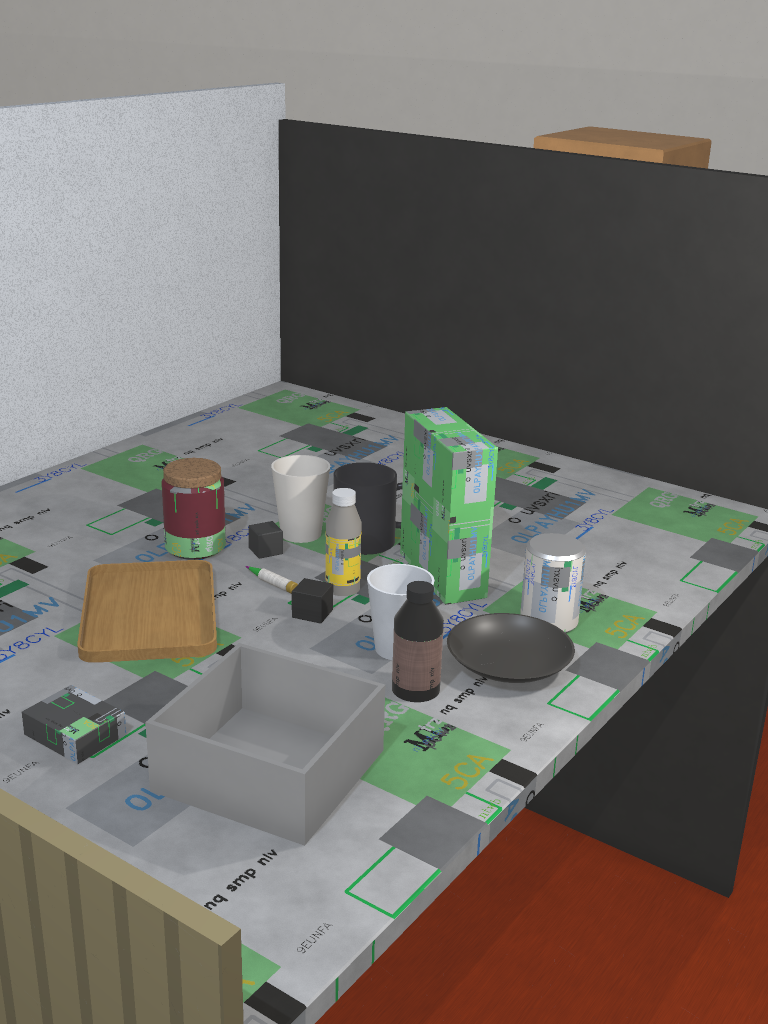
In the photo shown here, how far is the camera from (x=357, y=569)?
158.2cm

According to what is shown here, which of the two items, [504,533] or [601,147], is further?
[601,147]

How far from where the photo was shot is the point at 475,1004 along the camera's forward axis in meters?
1.932

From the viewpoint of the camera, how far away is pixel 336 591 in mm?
1586

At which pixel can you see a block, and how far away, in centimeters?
(312, 600), 150.9 centimeters

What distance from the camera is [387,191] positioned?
210.3 centimetres

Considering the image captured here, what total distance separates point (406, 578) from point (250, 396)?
3.066 ft

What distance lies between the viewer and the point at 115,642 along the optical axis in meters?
1.459

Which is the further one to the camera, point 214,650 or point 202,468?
point 202,468

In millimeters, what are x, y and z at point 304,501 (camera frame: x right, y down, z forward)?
(-112, -15, 1695)

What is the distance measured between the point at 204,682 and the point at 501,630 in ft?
1.353

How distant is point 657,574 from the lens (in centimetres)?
166.9

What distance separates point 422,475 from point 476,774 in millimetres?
472

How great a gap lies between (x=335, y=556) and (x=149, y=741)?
45.3 cm

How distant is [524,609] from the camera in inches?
59.74

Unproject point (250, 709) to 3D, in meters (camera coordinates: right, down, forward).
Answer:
(-0.148, 0.219, 1.333)

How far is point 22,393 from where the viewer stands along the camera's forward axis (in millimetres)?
1873

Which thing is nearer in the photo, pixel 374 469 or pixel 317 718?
pixel 317 718

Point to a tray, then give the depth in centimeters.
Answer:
[148, 611], 153.0 centimeters
